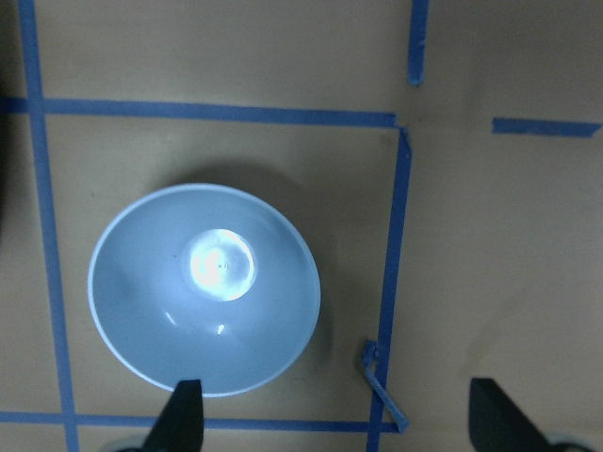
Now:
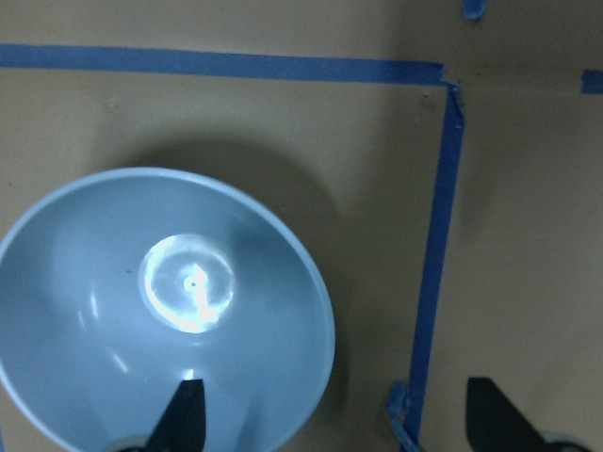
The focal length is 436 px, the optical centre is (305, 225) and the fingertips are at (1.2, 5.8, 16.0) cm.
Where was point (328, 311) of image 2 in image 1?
[317, 286]
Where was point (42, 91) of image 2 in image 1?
[120, 131]
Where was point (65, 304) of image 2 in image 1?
[134, 278]
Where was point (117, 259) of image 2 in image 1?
[168, 247]
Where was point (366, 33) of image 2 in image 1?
[343, 94]
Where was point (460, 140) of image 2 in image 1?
[409, 165]
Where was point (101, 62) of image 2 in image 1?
[161, 112]
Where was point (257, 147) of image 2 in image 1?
[269, 169]
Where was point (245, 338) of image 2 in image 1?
[258, 304]
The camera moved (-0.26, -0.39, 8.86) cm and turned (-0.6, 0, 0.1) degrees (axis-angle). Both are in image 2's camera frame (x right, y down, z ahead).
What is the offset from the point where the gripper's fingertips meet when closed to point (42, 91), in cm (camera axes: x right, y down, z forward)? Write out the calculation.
Match in image 1: (120, 131)
Lens distortion: small
Without the rotation = (120, 131) rotated by (0.6, 0, -0.1) degrees = (119, 127)
Disparity in x = 119 - 42 = 77 px
Pixels from centre = 119 - 305 = -186 px
Depth = (focal length * move right - pixels from centre * move ahead) / disparity = (436 * (-0.26) - (-186) * 8.86) / 77 = (-113.36 - (-1647.96)) / 77 = 1534.6 / 77 = 19.9 cm
Right of the camera = (x - centre x) * depth / focal length = (42 - 305) * 19.9 / 436 = -12.0 cm
Down from the camera = (y - centre y) * depth / focal length = (91 - 225) * 19.9 / 436 = -6.1 cm
From the fingertips = (right, down, depth) - fingertips = (-12.0, -6.1, 19.9) - (1.2, 5.8, 16.0) = (-13.2, -11.9, 3.9) cm
Is that point where the fingertips would close? no
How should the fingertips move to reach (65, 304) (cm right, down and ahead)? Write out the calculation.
Match in image 1: (134, 278)
Lens distortion: small
Without the rotation = (134, 278) rotated by (0.6, 0, -0.1) degrees = (134, 274)
Disparity in x = 134 - 65 = 69 px
Pixels from centre = 134 - 305 = -171 px
Depth = (focal length * move right - pixels from centre * move ahead) / disparity = (436 * (-0.26) - (-171) * 8.86) / 69 = (-113.36 - (-1515.06)) / 69 = 1401.7 / 69 = 20.3 cm
Right of the camera = (x - centre x) * depth / focal length = (65 - 305) * 20.3 / 436 = -11.2 cm
Down from the camera = (y - centre y) * depth / focal length = (304 - 225) * 20.3 / 436 = 3.7 cm
From the fingertips = (right, down, depth) - fingertips = (-11.2, 3.7, 20.3) - (1.2, 5.8, 16.0) = (-12.4, -2.1, 4.3) cm
Is that point where the fingertips would close? no
